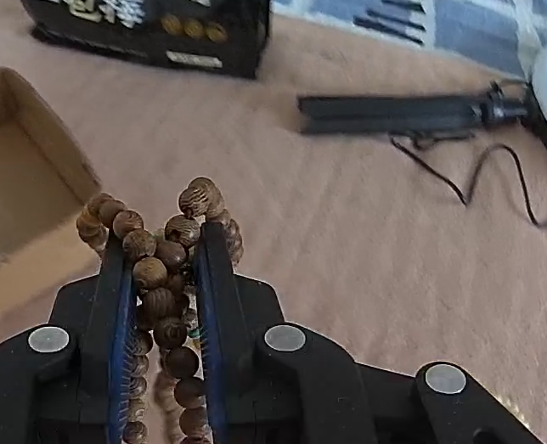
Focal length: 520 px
Out of the point at (464, 83) and the point at (19, 209), the one further from the camera is the point at (464, 83).
Measured from the camera, the point at (514, 164) is 423 mm away.
Measured from the camera, the farther of the point at (83, 358) and the point at (430, 174) is the point at (430, 174).
Comparing the point at (25, 359) and the point at (539, 167), the smaller distance from the camera belongs to the point at (25, 359).
The distance of the point at (430, 174) from the point at (539, 167) is about 113 mm.
